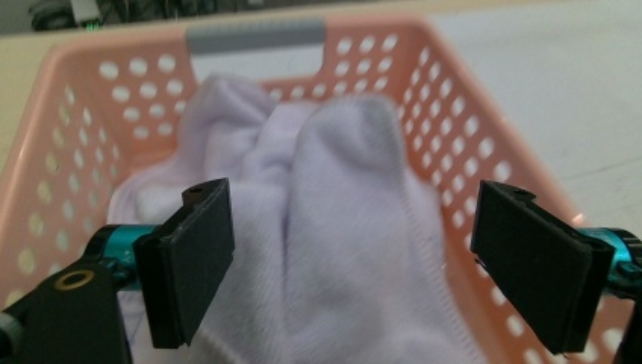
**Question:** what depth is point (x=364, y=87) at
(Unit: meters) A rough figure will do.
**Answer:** Roughly 0.24 m.

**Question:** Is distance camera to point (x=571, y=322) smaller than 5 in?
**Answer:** Yes.

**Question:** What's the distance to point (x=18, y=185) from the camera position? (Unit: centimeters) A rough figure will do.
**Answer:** Roughly 13 cm.

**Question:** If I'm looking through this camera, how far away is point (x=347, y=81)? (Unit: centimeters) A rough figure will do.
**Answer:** Roughly 23 cm.

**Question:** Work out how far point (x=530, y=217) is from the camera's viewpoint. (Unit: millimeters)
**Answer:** Roughly 77 mm.

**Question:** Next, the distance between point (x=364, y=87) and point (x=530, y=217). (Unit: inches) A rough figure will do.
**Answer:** Roughly 7 in.

